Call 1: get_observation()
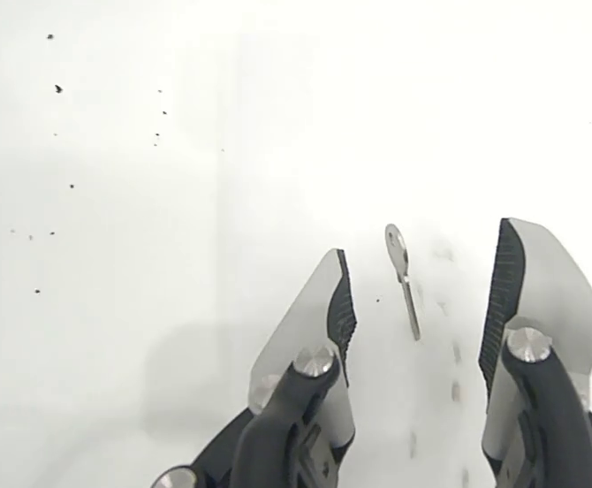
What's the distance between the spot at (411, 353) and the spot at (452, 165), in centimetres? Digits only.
7.2
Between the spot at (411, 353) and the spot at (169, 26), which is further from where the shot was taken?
spot at (169, 26)
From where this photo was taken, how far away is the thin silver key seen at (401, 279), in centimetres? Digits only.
14.8
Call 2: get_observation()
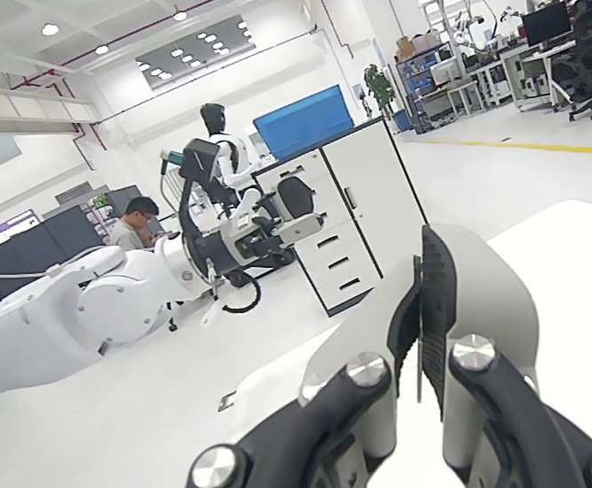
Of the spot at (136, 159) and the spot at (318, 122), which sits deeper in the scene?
spot at (136, 159)
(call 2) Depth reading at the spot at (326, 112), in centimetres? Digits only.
230.4
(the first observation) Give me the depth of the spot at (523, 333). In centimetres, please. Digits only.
7.8
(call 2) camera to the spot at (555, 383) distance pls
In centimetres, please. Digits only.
31.8
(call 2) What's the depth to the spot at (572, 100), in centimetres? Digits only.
383.8
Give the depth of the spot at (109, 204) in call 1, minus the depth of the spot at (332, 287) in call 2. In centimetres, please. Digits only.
-238.0
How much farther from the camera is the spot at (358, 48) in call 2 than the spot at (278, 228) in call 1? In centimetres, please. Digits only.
607.2
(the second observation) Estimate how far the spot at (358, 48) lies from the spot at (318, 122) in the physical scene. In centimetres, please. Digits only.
459.3
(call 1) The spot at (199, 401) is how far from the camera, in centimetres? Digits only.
15.0
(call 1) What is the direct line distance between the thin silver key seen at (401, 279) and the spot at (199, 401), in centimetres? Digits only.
8.0
